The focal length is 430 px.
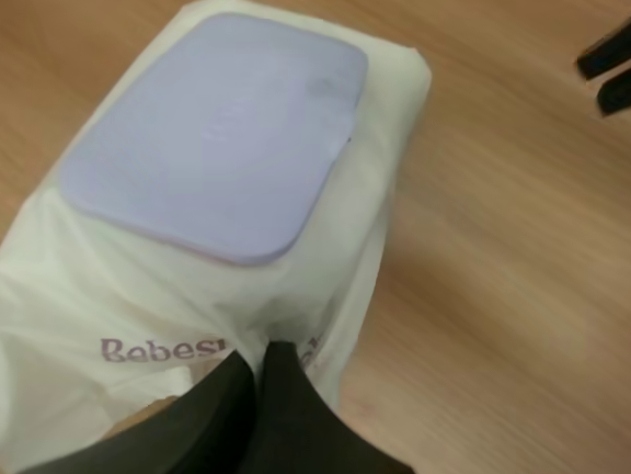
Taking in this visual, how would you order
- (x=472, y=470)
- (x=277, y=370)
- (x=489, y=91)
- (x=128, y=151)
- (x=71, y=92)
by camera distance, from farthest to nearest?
(x=489, y=91) > (x=71, y=92) > (x=472, y=470) > (x=128, y=151) > (x=277, y=370)

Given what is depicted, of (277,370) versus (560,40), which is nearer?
(277,370)

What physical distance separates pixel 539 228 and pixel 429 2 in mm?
167

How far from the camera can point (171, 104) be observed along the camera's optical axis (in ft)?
0.46

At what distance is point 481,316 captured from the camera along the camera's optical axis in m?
0.21

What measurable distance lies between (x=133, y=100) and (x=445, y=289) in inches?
6.48

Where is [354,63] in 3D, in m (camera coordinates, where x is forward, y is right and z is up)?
(0.167, 0.015, 0.068)

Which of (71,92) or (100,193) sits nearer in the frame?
(100,193)

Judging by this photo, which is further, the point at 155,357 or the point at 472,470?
the point at 472,470

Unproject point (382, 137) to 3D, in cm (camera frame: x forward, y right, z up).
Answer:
(16.4, 2.6, 3.8)

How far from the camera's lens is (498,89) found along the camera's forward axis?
26.5 cm

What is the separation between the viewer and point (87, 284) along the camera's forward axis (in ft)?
0.37

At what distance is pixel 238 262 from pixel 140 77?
88 millimetres

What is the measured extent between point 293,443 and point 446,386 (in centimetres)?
15.5

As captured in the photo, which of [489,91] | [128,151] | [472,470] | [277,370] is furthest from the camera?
[489,91]

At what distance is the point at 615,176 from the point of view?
0.821 ft

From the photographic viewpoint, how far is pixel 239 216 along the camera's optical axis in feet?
0.39

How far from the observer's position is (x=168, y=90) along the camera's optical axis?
0.15m

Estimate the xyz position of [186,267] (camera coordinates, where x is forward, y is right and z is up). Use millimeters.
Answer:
(111, -34, -8)

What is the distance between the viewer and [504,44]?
0.28 m

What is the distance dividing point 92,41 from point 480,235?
25.1cm

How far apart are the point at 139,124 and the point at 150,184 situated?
2.8 centimetres

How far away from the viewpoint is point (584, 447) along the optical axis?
0.647ft
